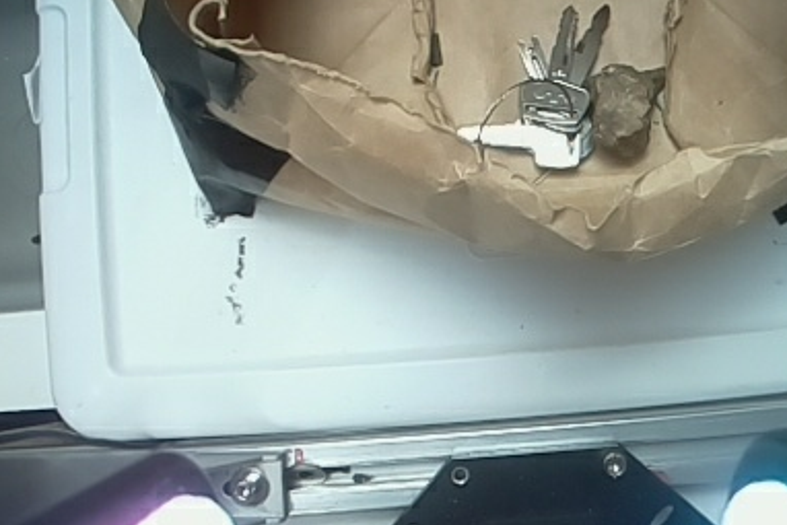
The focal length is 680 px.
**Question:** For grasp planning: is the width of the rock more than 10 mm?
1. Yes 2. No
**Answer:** 1

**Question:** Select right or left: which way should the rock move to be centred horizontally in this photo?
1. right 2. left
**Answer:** 2

